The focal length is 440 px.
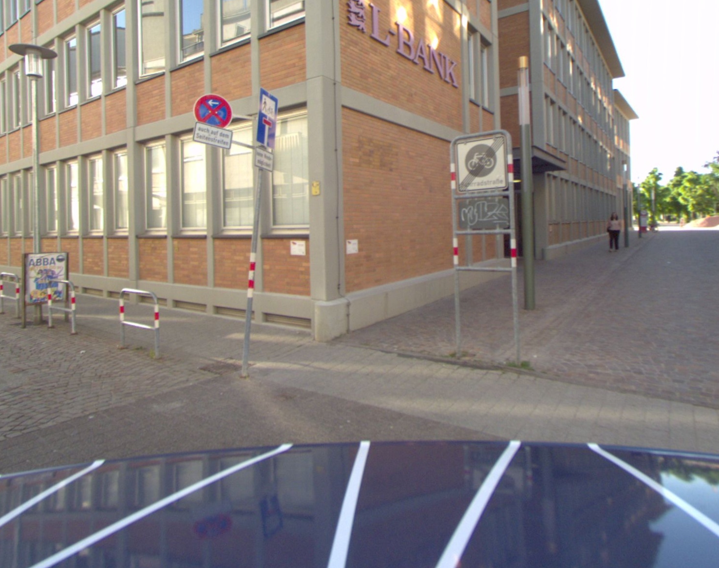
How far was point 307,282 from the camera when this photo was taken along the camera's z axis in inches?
258

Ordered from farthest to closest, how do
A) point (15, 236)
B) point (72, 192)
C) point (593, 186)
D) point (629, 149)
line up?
point (629, 149)
point (593, 186)
point (15, 236)
point (72, 192)

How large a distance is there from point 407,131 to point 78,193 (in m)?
8.13

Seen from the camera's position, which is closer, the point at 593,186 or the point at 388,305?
the point at 388,305

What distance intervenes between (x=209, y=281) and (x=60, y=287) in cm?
267

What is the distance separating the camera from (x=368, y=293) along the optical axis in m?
7.42

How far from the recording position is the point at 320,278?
6.30 metres

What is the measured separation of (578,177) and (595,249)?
3.76 meters

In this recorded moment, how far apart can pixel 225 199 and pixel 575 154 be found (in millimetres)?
20242

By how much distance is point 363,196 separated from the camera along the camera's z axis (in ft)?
23.3

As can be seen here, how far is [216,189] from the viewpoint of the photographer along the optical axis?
7734 millimetres

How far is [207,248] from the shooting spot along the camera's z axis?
7.85 m

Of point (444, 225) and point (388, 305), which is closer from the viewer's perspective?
point (388, 305)

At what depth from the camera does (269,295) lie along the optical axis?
7.09 meters

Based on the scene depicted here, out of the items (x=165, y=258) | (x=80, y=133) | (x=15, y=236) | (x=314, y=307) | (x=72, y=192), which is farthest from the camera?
(x=15, y=236)

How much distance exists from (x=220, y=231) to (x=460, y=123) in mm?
6112

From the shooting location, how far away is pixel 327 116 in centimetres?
603

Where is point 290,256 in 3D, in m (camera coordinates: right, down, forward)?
(-1.03, -0.43, 6.72)

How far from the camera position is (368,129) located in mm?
7059

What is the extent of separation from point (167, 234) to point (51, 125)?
19.5ft

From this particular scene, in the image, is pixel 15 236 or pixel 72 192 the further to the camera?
pixel 15 236

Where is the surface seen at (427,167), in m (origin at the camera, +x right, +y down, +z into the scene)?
(1.40, -2.39, 8.82)

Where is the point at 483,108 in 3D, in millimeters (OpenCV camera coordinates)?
(3563, -5010, 12089)
